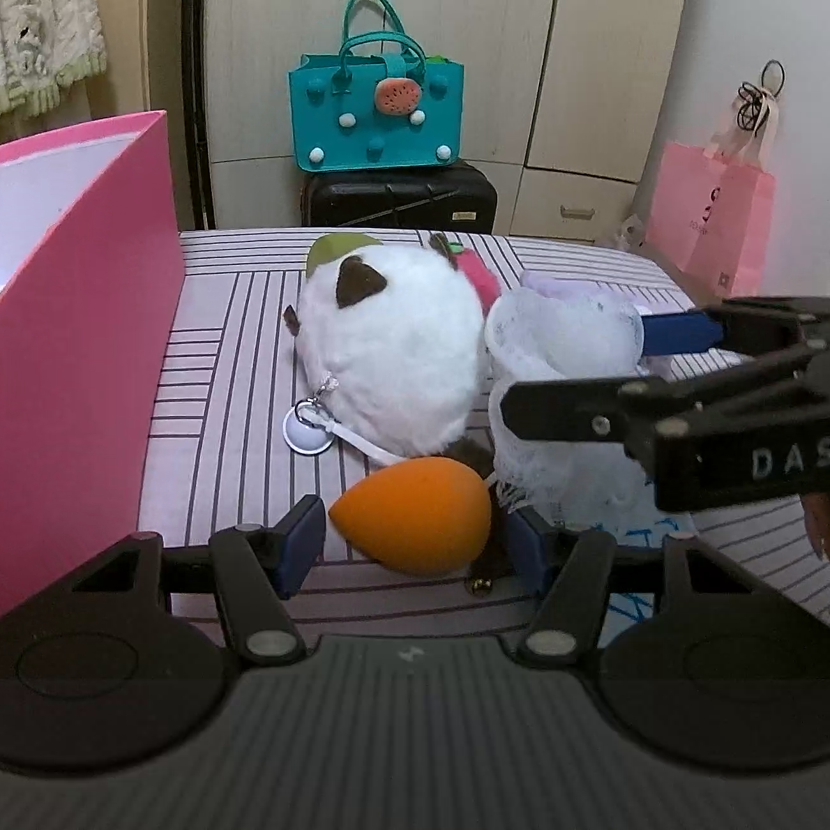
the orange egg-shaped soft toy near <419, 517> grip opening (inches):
1.8
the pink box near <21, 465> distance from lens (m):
0.077
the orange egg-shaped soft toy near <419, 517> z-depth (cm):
13.6
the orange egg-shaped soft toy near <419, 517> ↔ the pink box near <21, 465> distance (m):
0.107
